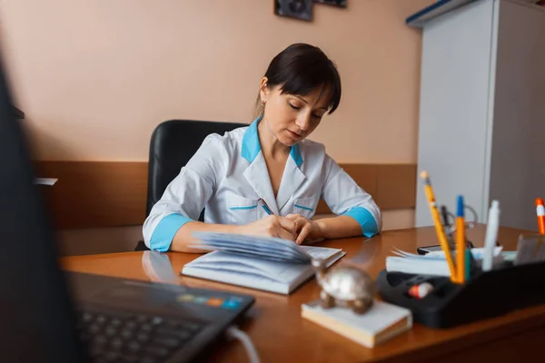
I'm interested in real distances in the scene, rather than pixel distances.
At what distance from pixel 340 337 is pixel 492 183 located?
5.24ft

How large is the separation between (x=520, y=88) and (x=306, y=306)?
1752 mm

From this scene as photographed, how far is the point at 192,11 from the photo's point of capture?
1.55 meters

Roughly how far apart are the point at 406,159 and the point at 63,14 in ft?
5.48

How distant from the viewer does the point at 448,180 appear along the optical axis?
1912 millimetres

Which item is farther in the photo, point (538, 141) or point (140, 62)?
point (538, 141)

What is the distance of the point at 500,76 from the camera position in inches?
66.6

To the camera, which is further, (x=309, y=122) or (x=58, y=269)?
(x=309, y=122)

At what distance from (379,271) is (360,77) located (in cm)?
146

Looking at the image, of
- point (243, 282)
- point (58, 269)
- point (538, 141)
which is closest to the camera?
point (58, 269)

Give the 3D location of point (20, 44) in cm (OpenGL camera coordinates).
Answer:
(-84, 45, -132)

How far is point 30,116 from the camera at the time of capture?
132cm

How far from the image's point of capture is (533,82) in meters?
1.79

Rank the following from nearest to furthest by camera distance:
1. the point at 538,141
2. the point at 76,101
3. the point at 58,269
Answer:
the point at 58,269 < the point at 76,101 < the point at 538,141

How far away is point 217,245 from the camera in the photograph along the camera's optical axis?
649 millimetres

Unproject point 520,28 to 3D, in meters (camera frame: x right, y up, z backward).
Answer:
(1.07, 0.66, -1.72)

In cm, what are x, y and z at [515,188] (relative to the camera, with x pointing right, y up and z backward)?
(110, -3, -179)

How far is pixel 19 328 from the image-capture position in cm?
21

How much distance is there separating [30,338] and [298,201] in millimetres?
965

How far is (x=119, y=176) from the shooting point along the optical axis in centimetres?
146

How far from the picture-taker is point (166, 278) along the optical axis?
0.61m

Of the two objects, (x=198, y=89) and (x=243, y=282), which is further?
(x=198, y=89)

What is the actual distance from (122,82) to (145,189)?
1.33 ft
